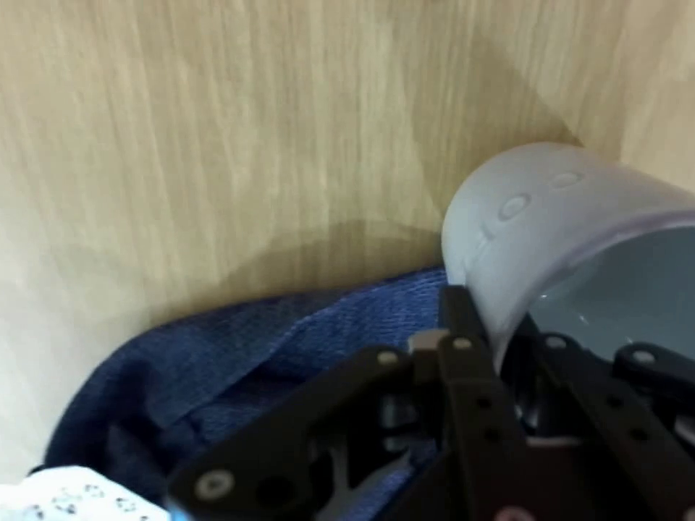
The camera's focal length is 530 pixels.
Prompt: In this image, is pixel [5, 192] over 60 cm away from the camera?
Response: no

Prompt: Figure out whether pixel [523, 469] or pixel [583, 312] is nearer the camera.
Response: pixel [523, 469]

Prompt: in the picture how much farther away pixel [392, 106] is than pixel [540, 281]
Report lengths in cm.
Response: 11.0

Prompt: Is pixel [673, 490] less than 9.7 cm from the camera?
Response: yes

